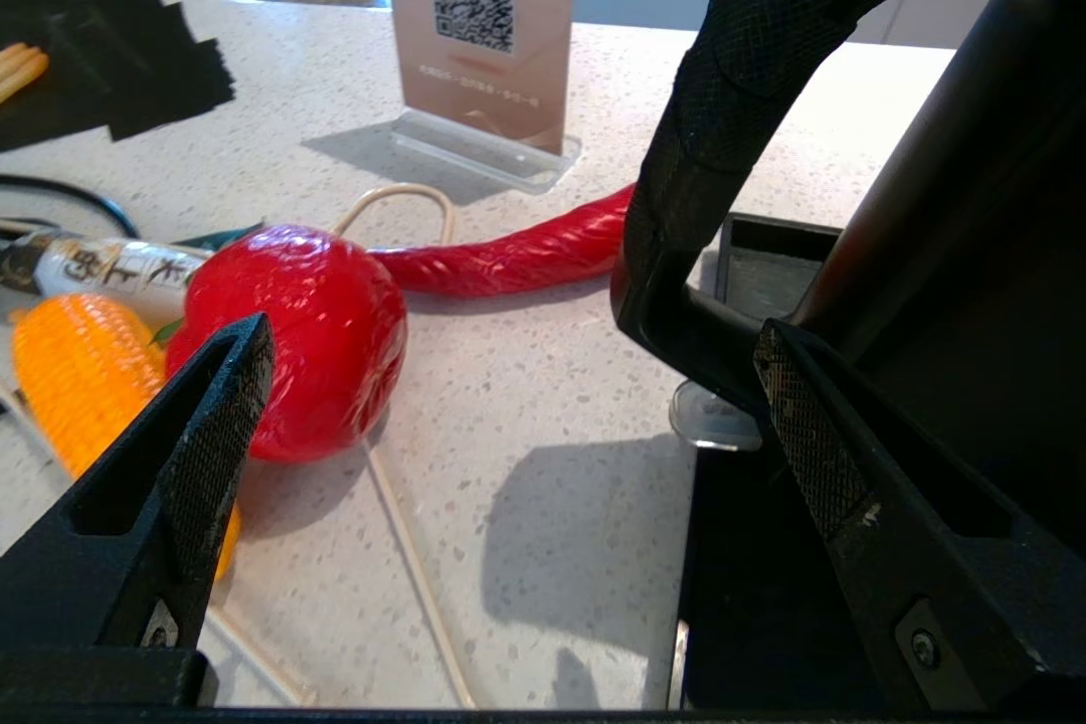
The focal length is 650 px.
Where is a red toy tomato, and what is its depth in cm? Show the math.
Location: (302, 336)
Endpoints: (211, 258), (377, 419)
Apparent size = sqrt((377 - 211)^2 + (419 - 258)^2) = 231 px
Actual size: about 7.2 cm
Depth = focal length * actual size / apparent size = 650 * 7.2 / 231 = 20.3 cm
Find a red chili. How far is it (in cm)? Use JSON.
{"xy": [512, 256], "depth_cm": 27.2}
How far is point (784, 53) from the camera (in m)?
0.114
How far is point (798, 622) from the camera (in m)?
0.199
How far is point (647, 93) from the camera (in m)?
0.386
